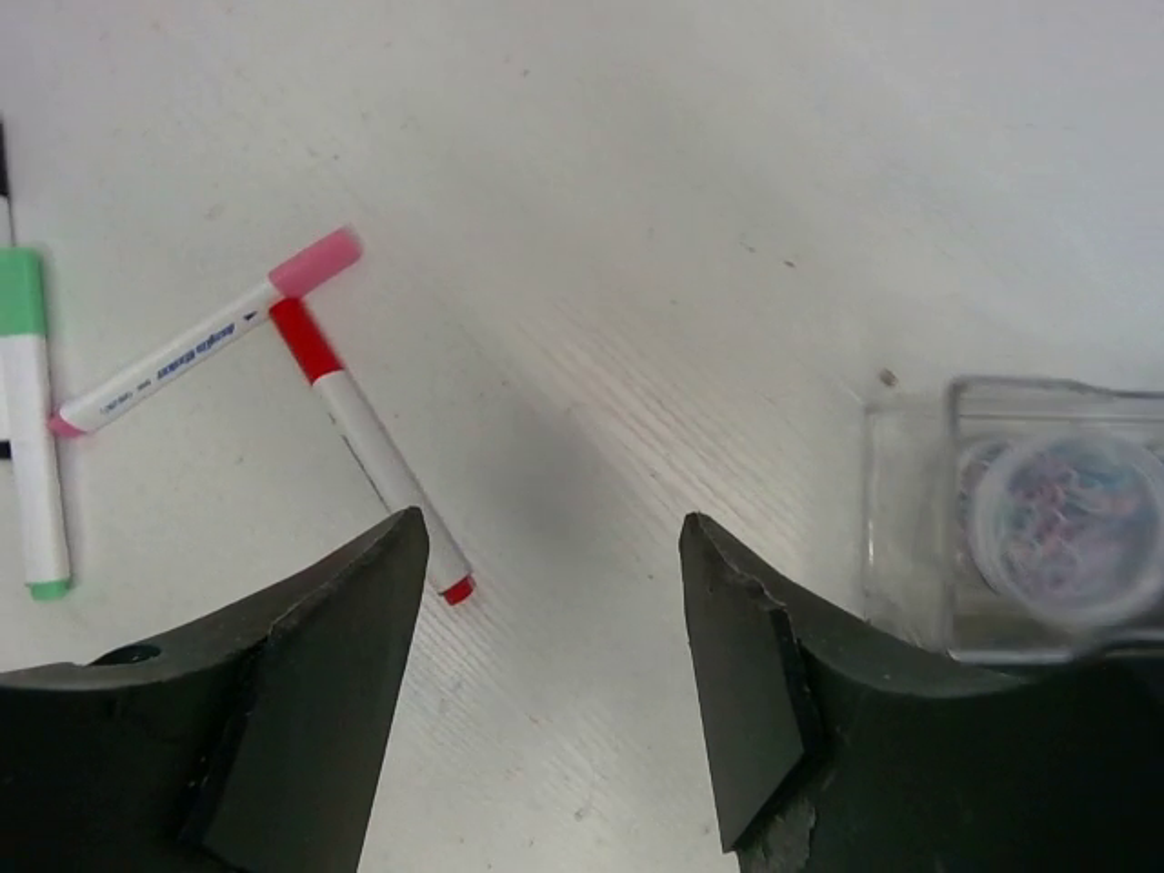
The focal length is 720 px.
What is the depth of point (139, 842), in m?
0.060
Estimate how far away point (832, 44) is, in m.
0.259
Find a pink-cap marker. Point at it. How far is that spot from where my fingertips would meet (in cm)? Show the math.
Where the fingertips would meet: pixel (552, 526), depth ≈ 14.9 cm
Pink-cap marker: pixel (304, 271), depth ≈ 25.0 cm
Ahead = object depth - fingertip depth = 25.0 - 14.9 = 10.1 cm
Right of the fingertips ≈ -9.1 cm
Down from the fingertips ≈ -7.8 cm
Straight-line distance = √(ahead² + right² + down²) = √(10.1² + (-9.1)² + (-7.8)²) = 15.7 cm
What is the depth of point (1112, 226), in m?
0.264
